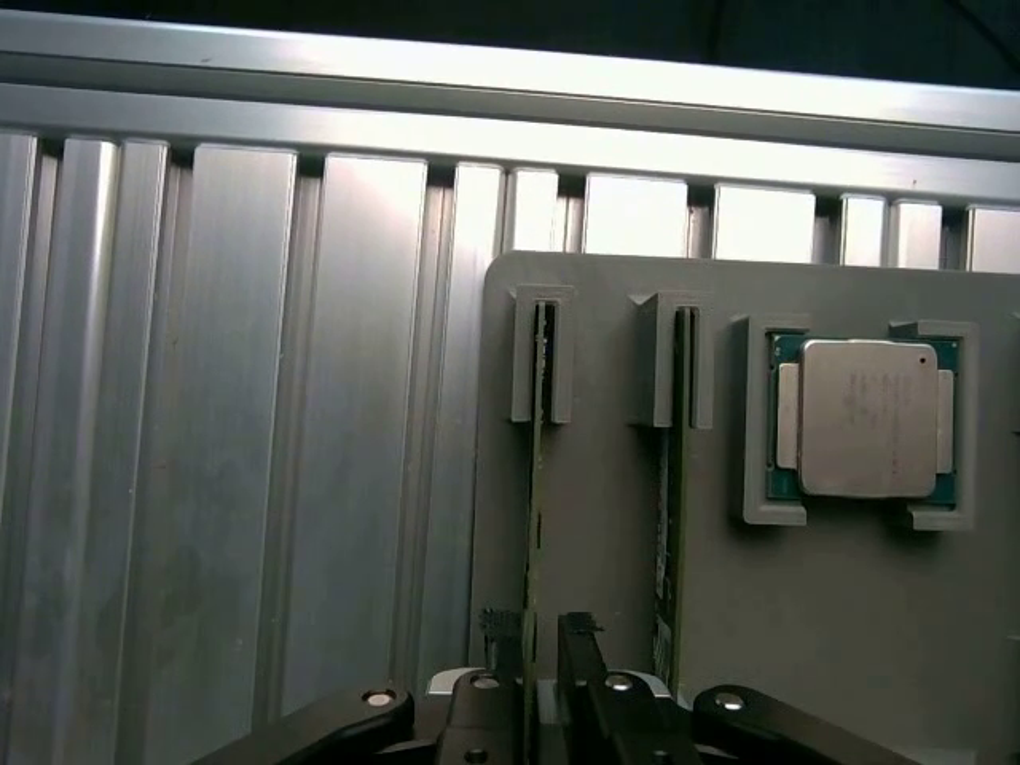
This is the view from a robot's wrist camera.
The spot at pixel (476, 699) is 9 cm above the work surface.
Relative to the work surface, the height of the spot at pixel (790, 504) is 2 cm.
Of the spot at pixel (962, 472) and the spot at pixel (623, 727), the spot at pixel (623, 727) is higher.
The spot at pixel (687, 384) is 3 cm above the work surface.
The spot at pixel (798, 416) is 2 cm above the work surface.
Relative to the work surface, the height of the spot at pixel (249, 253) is 0 cm.
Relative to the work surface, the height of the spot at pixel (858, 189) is 0 cm.
